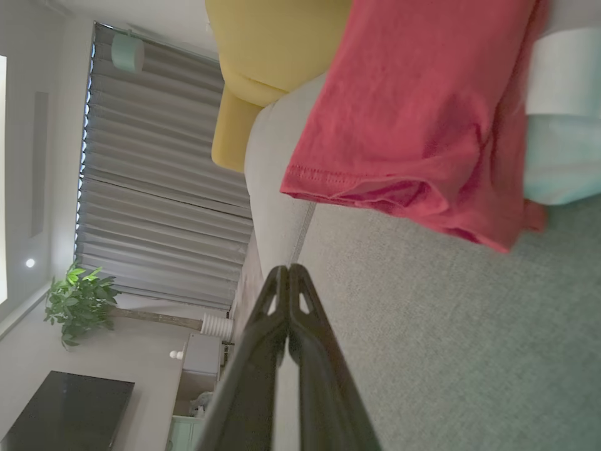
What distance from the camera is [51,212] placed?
3.37m

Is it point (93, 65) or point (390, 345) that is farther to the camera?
point (93, 65)

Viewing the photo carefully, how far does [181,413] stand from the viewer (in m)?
2.47

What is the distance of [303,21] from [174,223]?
3484 millimetres

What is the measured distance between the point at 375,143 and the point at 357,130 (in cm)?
1.2

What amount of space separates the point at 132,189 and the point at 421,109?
12.838ft

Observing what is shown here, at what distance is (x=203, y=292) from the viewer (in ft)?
13.13

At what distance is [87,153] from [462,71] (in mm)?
4049

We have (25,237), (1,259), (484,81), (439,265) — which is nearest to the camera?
(484,81)

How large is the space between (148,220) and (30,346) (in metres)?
1.71

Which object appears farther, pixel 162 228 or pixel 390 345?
pixel 162 228

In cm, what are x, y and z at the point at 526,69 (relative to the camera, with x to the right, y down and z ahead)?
(7.9, -5.5, 11.4)

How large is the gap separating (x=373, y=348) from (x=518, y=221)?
12.1 cm

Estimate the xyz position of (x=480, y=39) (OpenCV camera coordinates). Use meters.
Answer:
(0.066, -0.068, 0.119)

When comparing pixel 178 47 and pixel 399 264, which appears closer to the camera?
pixel 399 264

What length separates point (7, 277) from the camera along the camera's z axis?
2754 millimetres

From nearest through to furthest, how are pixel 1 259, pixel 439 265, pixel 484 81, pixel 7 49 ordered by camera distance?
pixel 484 81 → pixel 439 265 → pixel 7 49 → pixel 1 259

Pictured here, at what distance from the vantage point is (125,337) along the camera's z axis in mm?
3124

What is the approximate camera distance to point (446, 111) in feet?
0.41

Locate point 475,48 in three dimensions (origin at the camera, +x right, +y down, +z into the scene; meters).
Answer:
(0.064, -0.065, 0.120)

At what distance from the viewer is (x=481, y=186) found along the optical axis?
0.12 m

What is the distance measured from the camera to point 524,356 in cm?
12.0

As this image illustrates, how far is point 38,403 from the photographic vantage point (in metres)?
2.09
